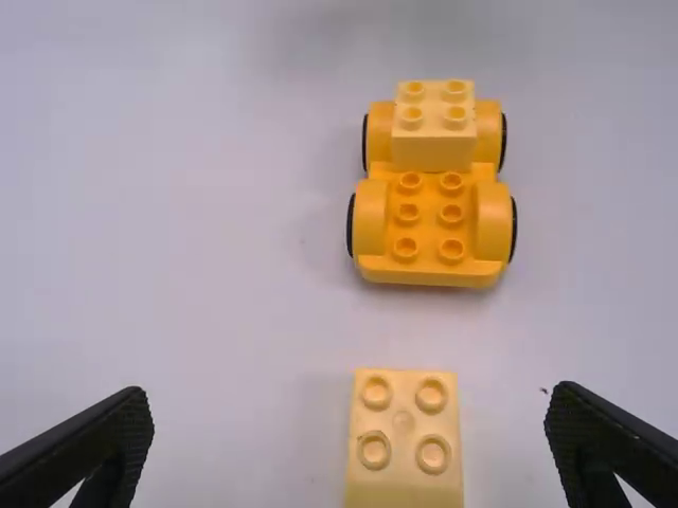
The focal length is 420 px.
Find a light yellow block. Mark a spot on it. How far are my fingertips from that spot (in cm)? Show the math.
Where the fingertips would meet: pixel (350, 407), depth ≈ 9.5 cm
Light yellow block: pixel (404, 434), depth ≈ 11.6 cm
Forward = object depth − fingertip depth = 11.6 − 9.5 = 2.1 cm
Right of the fingertips ≈ 1.5 cm
Down from the fingertips ≈ 1.5 cm
Distance = √(forward² + right² + down²) = √(2.1² + 1.5² + 1.5²) = 3.0 cm
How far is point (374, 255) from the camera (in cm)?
15.0
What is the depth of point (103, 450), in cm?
7.7
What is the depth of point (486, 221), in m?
0.139
